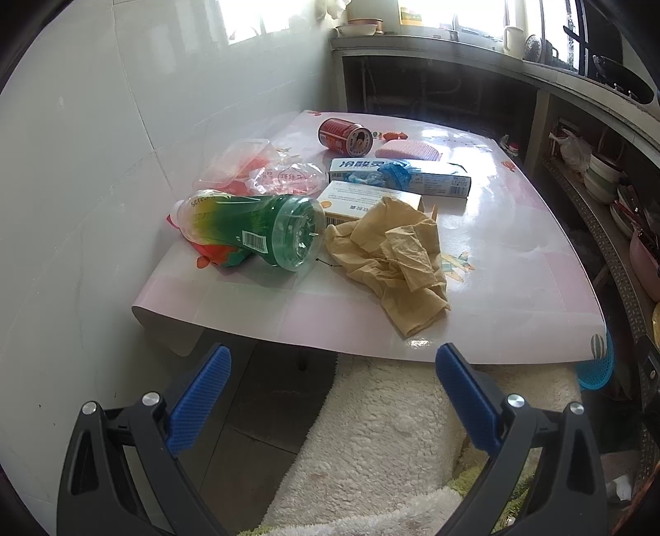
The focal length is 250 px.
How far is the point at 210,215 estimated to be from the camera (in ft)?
0.795

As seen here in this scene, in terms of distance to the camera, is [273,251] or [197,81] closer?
[273,251]

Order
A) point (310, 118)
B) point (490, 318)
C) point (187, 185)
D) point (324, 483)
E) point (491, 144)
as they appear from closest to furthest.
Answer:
point (324, 483) → point (490, 318) → point (187, 185) → point (491, 144) → point (310, 118)

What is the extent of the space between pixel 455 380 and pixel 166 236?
451 mm

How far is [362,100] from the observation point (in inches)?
54.05

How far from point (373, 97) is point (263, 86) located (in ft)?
3.917

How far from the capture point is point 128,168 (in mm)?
269

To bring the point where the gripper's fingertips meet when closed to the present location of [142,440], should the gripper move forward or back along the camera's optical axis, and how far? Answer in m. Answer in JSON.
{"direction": "back", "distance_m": 0.087}

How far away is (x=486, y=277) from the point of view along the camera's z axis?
225 millimetres

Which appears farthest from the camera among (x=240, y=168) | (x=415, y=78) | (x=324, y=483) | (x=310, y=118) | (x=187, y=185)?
(x=415, y=78)

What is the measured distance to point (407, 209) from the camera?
0.229 meters

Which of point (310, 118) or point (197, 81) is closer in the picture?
point (197, 81)

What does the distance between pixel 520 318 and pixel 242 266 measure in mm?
292

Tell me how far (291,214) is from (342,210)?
0.245ft

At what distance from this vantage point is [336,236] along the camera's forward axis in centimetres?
24.7

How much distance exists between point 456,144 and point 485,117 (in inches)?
44.92

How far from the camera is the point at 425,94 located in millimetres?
1175

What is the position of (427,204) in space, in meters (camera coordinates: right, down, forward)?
(0.130, -0.097, 0.312)

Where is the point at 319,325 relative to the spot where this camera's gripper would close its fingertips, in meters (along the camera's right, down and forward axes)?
(-0.008, 0.006, 0.083)

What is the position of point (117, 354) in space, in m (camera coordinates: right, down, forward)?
(-0.332, 0.121, 0.282)

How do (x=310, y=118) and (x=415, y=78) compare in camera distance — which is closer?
(x=310, y=118)

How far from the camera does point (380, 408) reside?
175 mm

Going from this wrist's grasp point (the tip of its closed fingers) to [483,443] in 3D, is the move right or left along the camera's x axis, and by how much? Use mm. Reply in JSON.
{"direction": "right", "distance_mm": 49}

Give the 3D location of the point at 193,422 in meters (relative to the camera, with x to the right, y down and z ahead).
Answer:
(-0.046, 0.049, 0.067)

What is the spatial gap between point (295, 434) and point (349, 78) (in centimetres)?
160.1

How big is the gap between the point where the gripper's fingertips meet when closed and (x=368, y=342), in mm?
78

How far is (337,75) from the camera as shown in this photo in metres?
0.994
